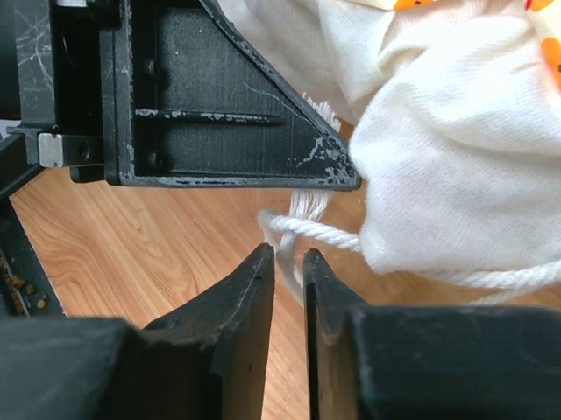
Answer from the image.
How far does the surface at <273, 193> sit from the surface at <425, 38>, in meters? 0.175 meters
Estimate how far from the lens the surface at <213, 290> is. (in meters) 0.099 meters
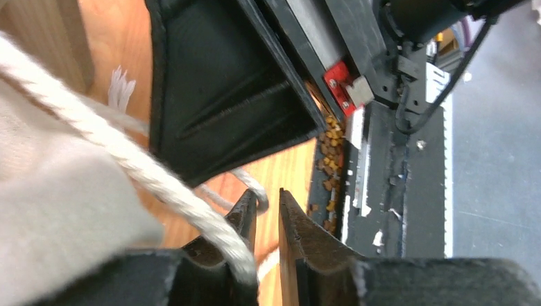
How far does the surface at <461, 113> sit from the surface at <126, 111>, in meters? 0.345 meters
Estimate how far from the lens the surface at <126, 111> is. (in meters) 0.192 meters
